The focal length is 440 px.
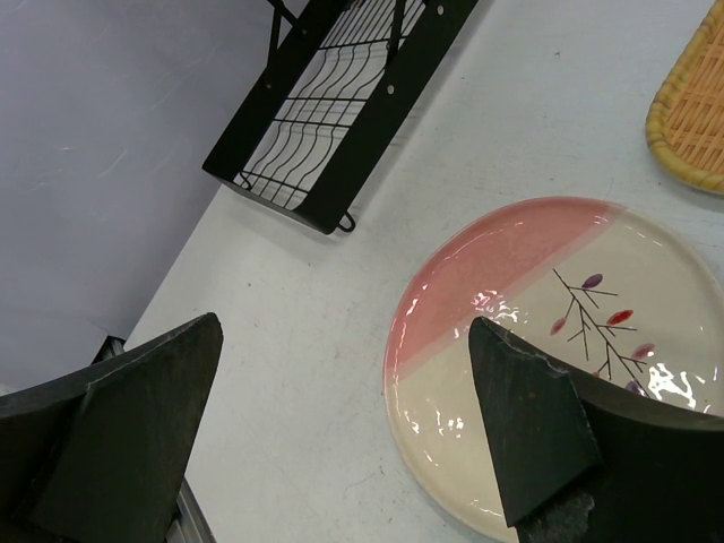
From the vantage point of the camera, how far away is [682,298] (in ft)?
0.748

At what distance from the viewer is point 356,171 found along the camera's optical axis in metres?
0.438

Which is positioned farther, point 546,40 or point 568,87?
point 546,40

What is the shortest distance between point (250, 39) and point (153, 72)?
173 mm

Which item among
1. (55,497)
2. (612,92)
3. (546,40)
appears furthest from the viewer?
(546,40)

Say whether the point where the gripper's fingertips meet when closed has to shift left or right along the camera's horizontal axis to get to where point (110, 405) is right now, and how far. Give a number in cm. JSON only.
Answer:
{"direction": "left", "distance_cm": 4.3}

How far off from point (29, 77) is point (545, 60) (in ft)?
2.141

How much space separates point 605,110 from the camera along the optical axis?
0.331m

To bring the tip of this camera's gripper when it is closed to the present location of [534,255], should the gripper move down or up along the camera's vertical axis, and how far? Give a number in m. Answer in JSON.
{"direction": "up", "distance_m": 0.032}

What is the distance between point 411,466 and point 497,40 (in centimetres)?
41.0

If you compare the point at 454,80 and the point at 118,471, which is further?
the point at 454,80

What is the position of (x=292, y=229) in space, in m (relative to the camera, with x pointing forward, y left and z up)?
(0.546, 0.086, 0.060)

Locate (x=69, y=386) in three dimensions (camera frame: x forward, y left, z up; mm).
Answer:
(85, 57, -21)

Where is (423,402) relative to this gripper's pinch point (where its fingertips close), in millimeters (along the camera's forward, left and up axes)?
(156, -49, -69)

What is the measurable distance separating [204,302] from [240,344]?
0.136m

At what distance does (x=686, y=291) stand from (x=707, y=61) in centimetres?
15.9

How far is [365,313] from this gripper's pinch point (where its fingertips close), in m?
0.255

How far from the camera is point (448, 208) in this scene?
1.287ft

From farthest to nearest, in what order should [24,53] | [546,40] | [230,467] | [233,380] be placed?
[24,53]
[233,380]
[230,467]
[546,40]

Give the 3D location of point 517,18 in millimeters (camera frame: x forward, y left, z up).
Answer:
(439, -155, 260)

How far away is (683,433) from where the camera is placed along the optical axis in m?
0.052

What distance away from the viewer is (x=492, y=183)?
1.221 ft

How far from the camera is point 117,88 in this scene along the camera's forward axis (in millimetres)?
655

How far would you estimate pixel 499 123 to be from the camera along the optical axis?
0.395 m

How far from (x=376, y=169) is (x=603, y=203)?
0.264m

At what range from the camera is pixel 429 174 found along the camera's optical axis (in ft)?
1.398

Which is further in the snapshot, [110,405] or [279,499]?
[279,499]
